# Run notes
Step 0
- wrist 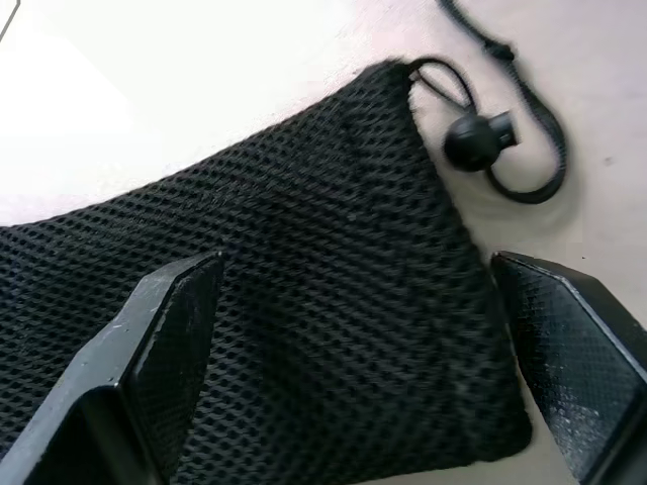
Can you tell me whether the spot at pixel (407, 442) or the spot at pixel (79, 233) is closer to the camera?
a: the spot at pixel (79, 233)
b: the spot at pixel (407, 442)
b
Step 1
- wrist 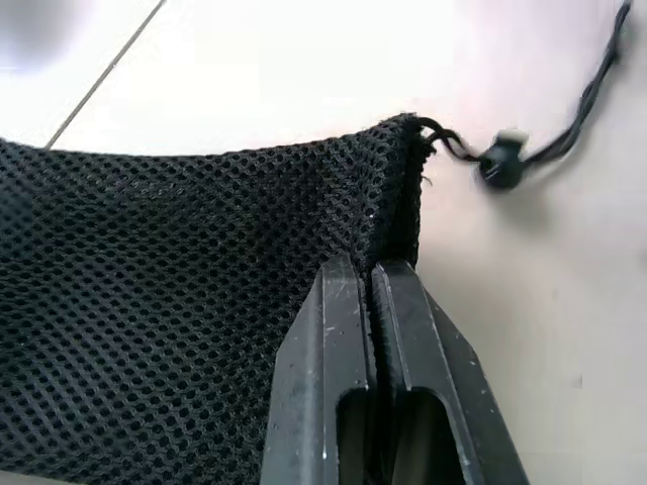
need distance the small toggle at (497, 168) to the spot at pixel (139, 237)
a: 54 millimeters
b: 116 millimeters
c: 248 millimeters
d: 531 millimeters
b
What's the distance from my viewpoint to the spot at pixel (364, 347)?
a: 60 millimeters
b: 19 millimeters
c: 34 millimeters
a
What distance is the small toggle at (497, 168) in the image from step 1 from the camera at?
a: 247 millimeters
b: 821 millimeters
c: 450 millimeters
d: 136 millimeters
d
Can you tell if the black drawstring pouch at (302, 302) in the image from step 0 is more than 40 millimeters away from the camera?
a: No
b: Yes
b
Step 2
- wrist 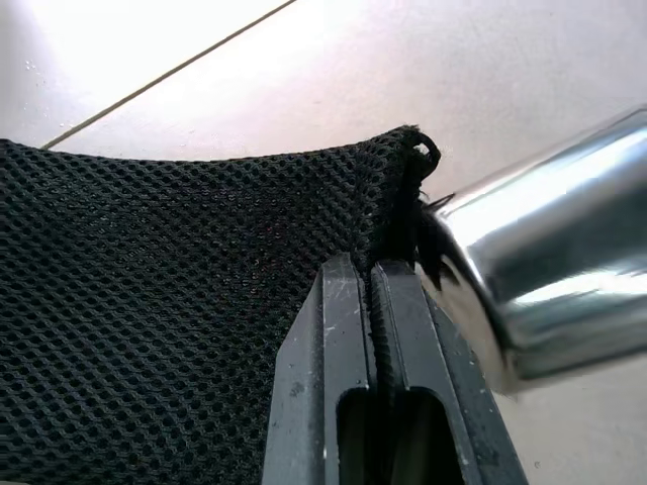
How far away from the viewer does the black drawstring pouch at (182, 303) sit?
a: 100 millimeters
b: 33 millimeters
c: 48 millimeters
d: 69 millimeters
a
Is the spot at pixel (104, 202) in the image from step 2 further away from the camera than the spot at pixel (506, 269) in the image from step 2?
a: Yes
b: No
a
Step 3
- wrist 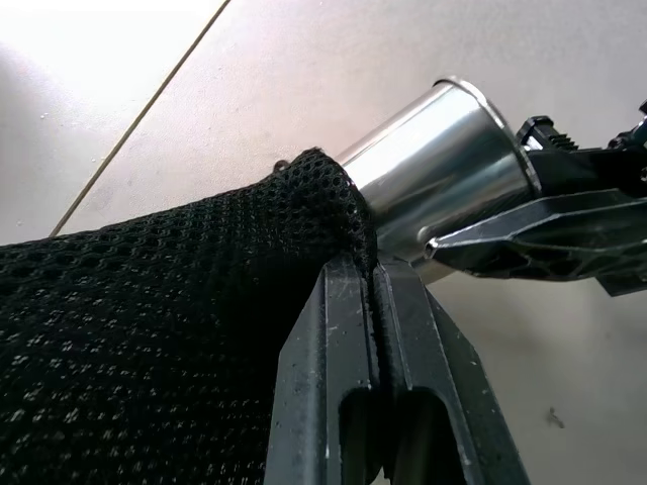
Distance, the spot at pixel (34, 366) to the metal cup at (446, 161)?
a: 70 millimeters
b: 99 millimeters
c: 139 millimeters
b
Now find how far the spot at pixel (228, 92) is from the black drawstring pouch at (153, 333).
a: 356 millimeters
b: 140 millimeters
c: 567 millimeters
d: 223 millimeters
b
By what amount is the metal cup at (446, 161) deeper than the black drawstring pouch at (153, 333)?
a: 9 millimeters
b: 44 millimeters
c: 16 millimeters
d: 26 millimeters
d
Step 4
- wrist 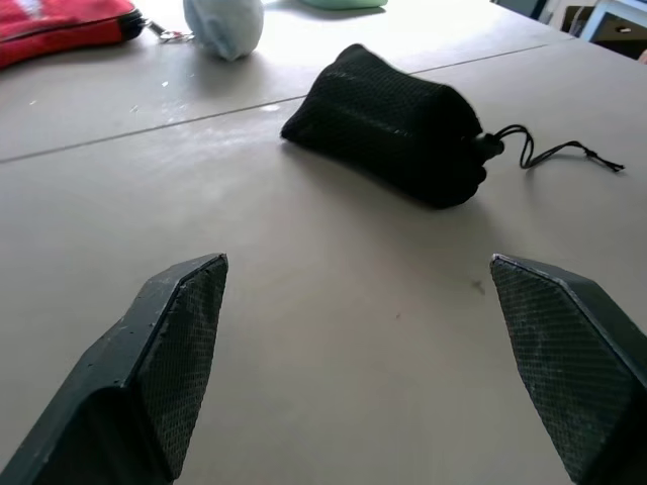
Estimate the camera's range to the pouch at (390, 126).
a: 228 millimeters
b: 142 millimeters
a
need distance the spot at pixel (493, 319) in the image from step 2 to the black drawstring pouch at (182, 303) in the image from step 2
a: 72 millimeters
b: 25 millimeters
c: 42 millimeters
a
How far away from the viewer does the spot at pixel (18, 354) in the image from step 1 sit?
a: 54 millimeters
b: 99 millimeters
b
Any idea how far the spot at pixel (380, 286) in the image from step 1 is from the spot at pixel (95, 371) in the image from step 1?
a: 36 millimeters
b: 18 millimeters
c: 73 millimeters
c
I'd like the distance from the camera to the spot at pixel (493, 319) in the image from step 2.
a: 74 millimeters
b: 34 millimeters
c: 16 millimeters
a
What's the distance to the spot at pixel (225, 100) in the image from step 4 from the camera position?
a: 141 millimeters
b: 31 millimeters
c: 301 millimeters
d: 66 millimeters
c
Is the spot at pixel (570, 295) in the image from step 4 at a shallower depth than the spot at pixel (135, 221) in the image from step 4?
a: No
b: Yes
b
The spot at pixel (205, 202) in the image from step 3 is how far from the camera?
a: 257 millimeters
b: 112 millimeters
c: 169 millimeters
b
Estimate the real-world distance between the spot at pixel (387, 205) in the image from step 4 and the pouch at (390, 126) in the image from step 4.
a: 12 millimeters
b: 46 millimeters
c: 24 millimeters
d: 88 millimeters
b
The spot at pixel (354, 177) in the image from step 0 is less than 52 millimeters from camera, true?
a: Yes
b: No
b
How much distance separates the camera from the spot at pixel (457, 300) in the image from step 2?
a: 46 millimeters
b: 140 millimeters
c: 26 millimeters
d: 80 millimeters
d
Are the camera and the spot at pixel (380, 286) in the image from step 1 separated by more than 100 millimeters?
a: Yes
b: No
b
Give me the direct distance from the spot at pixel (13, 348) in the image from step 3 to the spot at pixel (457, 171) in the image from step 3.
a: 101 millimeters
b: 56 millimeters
a
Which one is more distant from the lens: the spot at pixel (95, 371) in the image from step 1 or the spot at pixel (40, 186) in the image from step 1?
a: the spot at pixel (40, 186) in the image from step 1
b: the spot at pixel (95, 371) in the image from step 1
a
